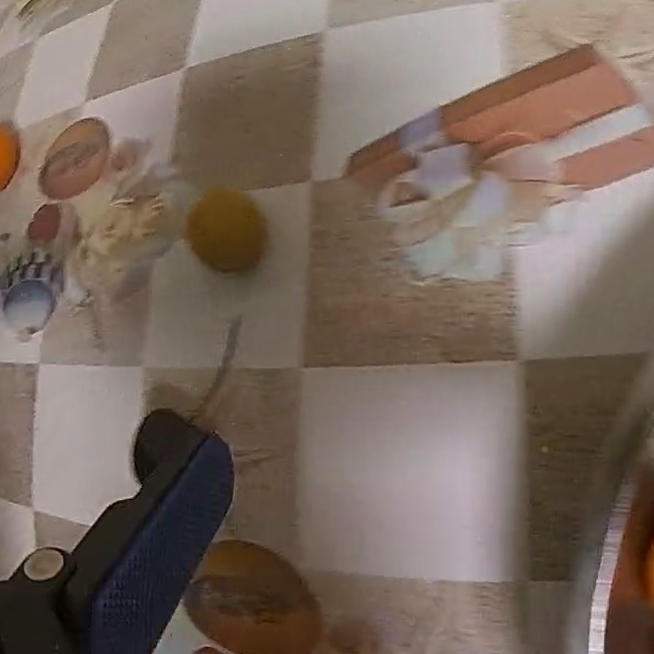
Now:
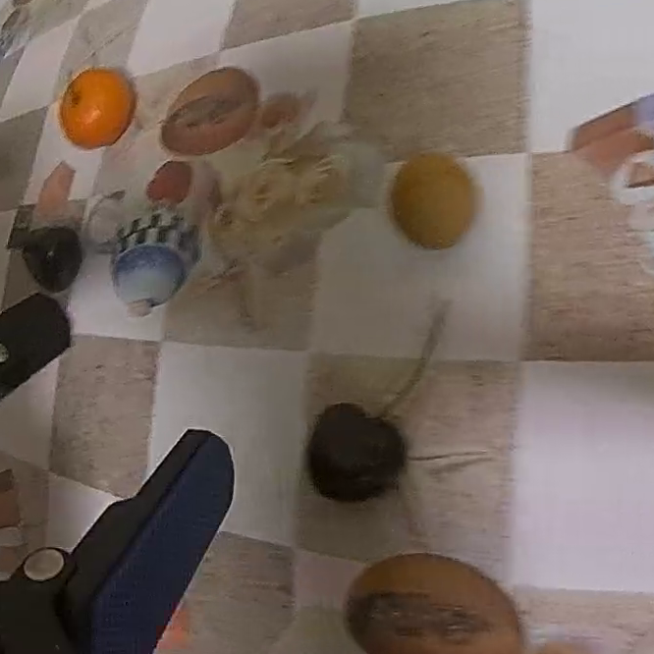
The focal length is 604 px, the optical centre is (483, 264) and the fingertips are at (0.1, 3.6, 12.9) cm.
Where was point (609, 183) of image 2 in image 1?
[376, 203]
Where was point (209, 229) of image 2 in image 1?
[72, 263]
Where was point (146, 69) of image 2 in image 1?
[29, 120]
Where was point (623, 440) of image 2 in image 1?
[387, 437]
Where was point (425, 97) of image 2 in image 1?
[234, 136]
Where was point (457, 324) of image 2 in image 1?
[248, 337]
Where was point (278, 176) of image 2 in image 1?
[121, 214]
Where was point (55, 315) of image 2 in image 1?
out of view
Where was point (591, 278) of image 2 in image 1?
[359, 291]
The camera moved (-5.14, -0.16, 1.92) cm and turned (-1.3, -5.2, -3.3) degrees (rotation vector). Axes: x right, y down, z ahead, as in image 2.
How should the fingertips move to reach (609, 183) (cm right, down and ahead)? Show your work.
In image 1: (376, 203)
Lens distortion: small
Without the rotation = (376, 203) rotated by (1.3, 5.2, 3.3) degrees = (436, 185)
Shift in x = 436 − 609 = -173 px
Pixels from centre = 436 − 483 = -47 px
Depth = (focal length × move right − pixels from centre × move ahead) / shift = (604 × (-5.14) − (-47) × 1.92) / (-173) = (-3104.56 − (-90.24)) / (-173) = -3014.32 / (-173) = 17.4 cm
Right of the camera = (x − centre x) × depth / focal length = (609 − 483) × 17.4 / 604 = 3.6 cm
Down from the camera = (y − centre y) × depth / focal length = (183 − 264) × 17.4 / 604 = -2.3 cm
Offset = (right, down, depth) − fingertips = (3.6, -2.3, 17.4) − (0.1, 3.6, 12.9) = (3.5, -5.9, 4.5) cm
Would the fingertips close on that exact spot? no
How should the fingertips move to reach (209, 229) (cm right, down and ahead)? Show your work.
In image 1: (72, 263)
Lens distortion: too large to triangulate
Estimated depth ≈ 20.4 cm
Right of the camera ≈ -10.0 cm
Down from the camera ≈ -1.3 cm
Offset = (right, down, depth) − fingertips = (-10.0, -1.3, 20.4) − (0.1, 3.6, 12.9) = (-10.1, -4.9, 7.5) cm
Would the fingertips close on that exact spot? no
